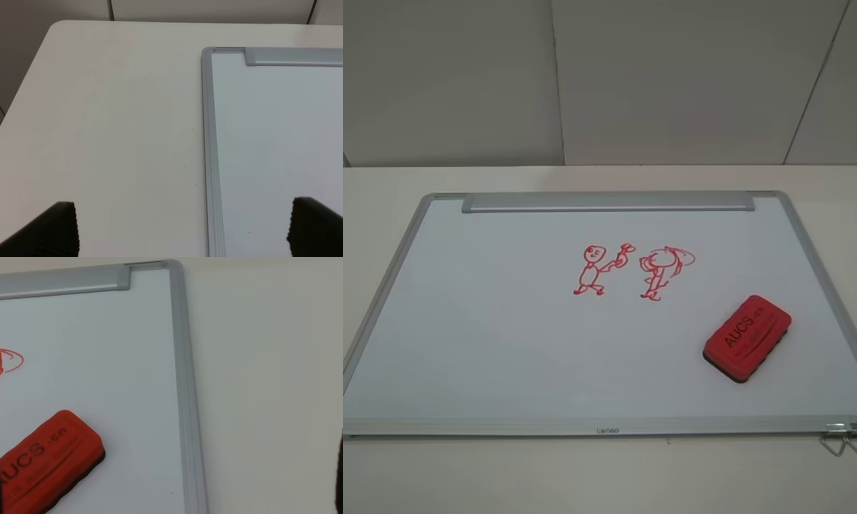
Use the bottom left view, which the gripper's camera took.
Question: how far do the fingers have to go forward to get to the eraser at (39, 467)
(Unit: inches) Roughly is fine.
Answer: 9 in.

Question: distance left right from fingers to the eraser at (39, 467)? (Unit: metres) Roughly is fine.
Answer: Left: 0.09 m.

